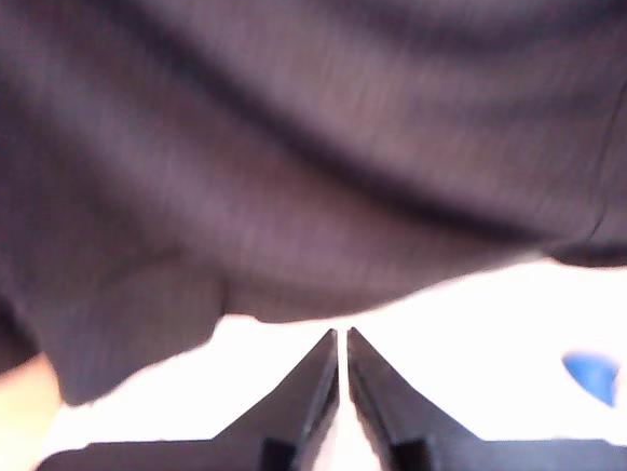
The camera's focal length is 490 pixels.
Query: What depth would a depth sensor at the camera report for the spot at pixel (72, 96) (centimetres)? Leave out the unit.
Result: 27.3
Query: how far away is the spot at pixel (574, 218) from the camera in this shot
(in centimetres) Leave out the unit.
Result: 38.8
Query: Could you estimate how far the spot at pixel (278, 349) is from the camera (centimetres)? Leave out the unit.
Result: 37.4
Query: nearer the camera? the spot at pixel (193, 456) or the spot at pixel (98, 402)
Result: spot at pixel (193, 456)
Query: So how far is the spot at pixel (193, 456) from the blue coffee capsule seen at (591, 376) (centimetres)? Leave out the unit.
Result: 35.0
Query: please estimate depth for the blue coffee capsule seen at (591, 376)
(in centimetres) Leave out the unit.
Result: 33.2
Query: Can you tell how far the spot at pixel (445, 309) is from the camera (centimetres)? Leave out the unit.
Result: 37.6
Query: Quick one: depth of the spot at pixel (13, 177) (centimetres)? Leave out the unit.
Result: 31.1
